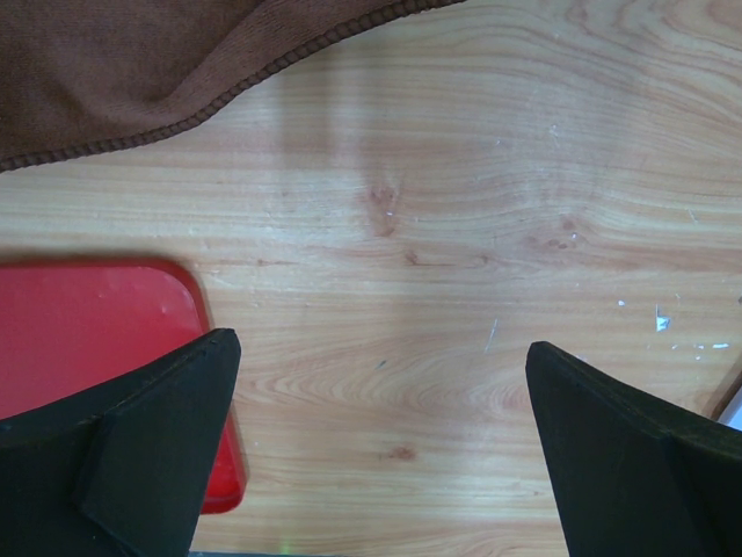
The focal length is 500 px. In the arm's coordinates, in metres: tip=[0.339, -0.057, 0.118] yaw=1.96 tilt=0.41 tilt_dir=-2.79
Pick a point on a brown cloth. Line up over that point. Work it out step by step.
Brown cloth: at (31, 81)
Spot straight below the gripper: (381, 222)
Gap right in the picture ~ -0.144 m
Gap up in the picture ~ 0.065 m
Picture right, in the arm's axes = (cos(yaw), sin(yaw)) = (cos(1.96), sin(1.96)) = (-0.379, 0.925)
Picture up, in the arm's axes = (-sin(yaw), cos(yaw)) = (-0.925, -0.379)
Move = gap right * picture right + gap up * picture up = -0.144 * (-0.379, 0.925) + 0.065 * (-0.925, -0.379) = (-0.006, -0.158) m
Target = tip + move = (0.339, -0.057) + (-0.006, -0.158) = (0.333, -0.215) m
Length of the move = sqrt((-0.006)**2 + (-0.158)**2) = 0.158 m
Lined up to begin with (within 0.02 m)? 0.158 >= 0.02, so no
